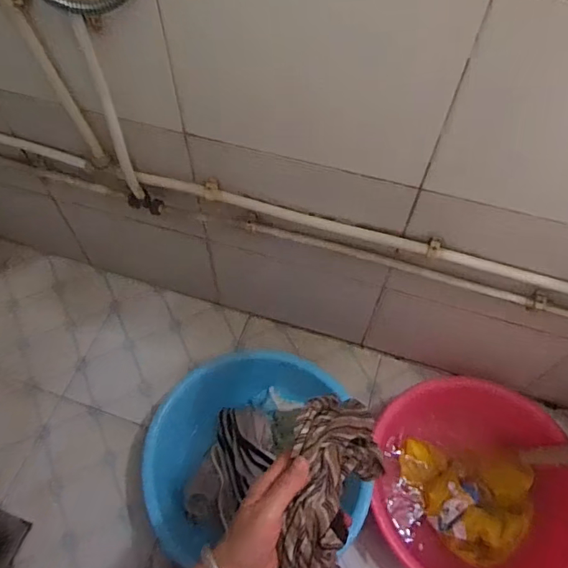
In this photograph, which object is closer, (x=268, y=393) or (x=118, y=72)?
(x=118, y=72)

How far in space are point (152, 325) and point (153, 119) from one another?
509 millimetres

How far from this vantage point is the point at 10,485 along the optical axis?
897 mm

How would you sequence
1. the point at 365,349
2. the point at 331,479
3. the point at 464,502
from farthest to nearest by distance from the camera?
the point at 365,349 → the point at 464,502 → the point at 331,479

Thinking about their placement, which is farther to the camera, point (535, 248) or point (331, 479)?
point (535, 248)

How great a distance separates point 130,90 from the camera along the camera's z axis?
64.8 centimetres

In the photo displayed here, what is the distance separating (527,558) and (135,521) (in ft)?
2.184

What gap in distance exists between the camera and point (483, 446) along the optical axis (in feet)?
2.821

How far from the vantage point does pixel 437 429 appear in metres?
0.872

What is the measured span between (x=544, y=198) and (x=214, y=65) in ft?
1.461

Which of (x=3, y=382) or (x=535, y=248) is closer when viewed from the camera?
(x=535, y=248)

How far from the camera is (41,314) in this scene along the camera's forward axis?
1100mm

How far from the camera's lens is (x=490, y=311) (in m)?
0.921

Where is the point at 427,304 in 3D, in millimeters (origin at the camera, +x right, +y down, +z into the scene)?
(279, 40, 953)

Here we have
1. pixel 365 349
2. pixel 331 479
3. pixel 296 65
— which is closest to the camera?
pixel 331 479

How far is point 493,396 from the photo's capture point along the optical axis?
860 mm

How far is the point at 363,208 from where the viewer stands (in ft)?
2.340

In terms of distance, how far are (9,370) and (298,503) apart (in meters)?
0.854

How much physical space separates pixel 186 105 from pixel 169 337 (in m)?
0.553

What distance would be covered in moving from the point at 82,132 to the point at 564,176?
0.648 meters

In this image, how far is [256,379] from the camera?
0.924 m

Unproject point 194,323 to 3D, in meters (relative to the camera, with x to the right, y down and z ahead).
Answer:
(-0.198, 0.088, 1.062)

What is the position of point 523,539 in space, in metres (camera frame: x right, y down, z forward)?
(0.389, 0.415, 0.795)
